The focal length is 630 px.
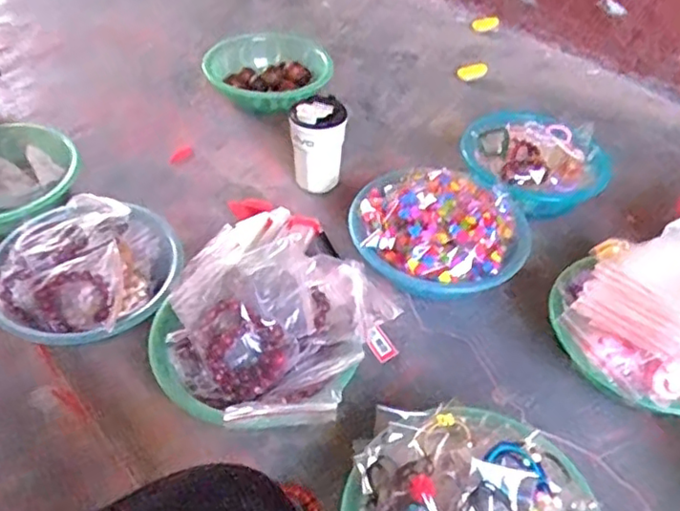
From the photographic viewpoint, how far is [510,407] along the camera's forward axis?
29.36 inches

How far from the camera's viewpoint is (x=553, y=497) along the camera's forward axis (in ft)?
1.886

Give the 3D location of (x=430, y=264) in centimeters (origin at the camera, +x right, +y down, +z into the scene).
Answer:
(11.5, 1.1, 80.3)

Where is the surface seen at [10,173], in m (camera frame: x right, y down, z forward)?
(-0.545, -0.136, 1.026)

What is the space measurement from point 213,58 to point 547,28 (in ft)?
2.440

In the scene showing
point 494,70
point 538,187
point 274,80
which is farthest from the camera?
point 494,70

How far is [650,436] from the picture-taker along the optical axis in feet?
2.391

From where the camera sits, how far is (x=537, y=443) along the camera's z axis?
2.040ft

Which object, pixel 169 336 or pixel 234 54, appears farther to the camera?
pixel 234 54

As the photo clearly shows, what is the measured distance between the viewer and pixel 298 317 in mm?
690

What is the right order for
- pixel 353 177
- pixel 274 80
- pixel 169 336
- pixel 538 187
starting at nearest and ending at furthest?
pixel 169 336 → pixel 538 187 → pixel 353 177 → pixel 274 80

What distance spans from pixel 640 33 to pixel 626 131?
0.215 meters

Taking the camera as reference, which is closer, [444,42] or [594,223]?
[594,223]

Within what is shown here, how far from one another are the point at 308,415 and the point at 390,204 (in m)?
0.340

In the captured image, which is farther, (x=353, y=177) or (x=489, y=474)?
(x=353, y=177)

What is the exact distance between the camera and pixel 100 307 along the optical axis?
75.1cm

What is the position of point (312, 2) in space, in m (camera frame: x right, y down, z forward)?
(-0.066, -0.613, 1.525)

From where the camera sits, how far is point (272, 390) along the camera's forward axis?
0.666m

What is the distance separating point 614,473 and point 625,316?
0.563 ft

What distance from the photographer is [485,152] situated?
3.311 feet

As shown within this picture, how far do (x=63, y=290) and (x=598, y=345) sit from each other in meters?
0.632

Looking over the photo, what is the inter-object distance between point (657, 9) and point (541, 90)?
265mm

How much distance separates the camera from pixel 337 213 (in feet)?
3.377
